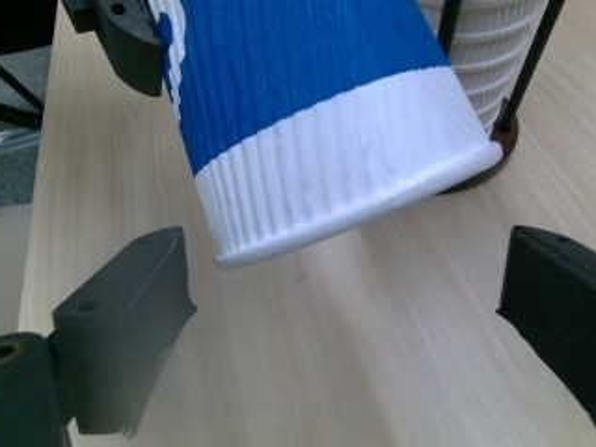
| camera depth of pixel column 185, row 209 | 24cm. |
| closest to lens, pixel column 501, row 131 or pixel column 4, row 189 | Pixel column 501, row 131. |
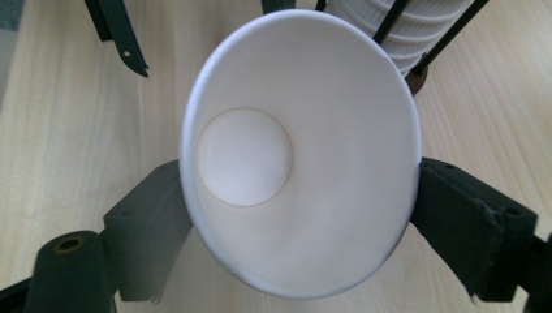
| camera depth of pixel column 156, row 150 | 18cm. |
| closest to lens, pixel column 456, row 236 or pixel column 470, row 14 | Pixel column 456, row 236. |
